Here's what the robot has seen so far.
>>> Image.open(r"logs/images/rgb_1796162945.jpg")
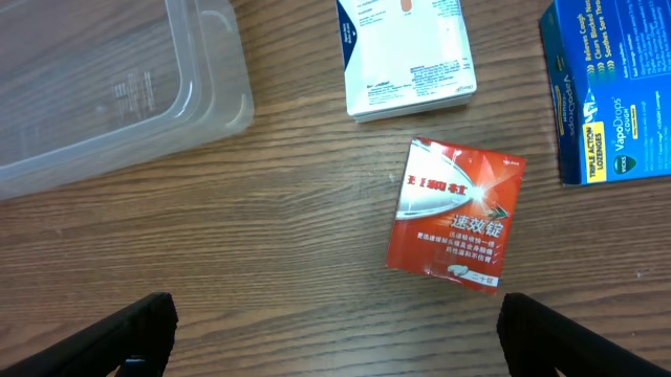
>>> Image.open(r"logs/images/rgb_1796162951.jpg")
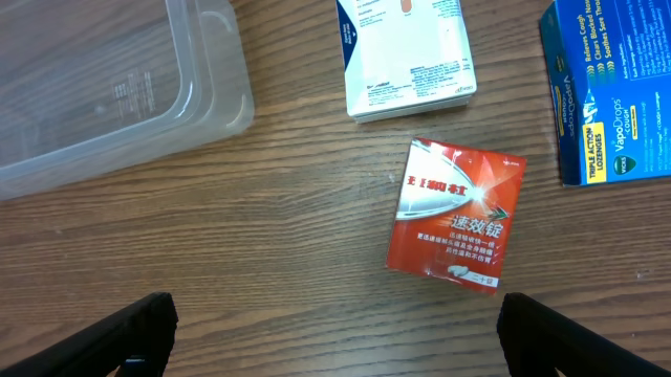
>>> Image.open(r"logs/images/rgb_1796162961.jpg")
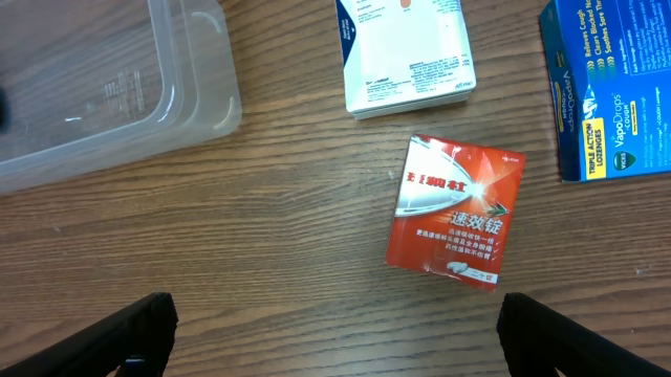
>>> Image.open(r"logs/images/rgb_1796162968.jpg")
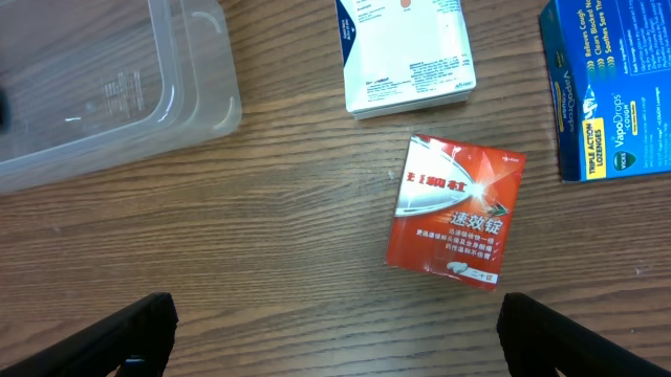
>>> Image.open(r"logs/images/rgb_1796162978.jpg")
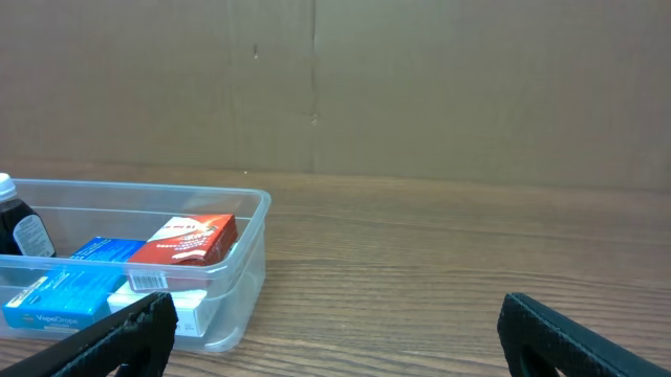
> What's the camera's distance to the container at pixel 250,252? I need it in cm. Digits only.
28.9
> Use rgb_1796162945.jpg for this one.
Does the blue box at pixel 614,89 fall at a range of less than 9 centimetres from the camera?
no
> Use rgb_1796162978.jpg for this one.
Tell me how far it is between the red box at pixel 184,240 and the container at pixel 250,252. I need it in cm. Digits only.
7.3
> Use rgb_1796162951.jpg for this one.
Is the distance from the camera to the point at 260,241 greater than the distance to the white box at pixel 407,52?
yes
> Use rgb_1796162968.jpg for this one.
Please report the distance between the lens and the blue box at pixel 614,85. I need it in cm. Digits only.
18.7
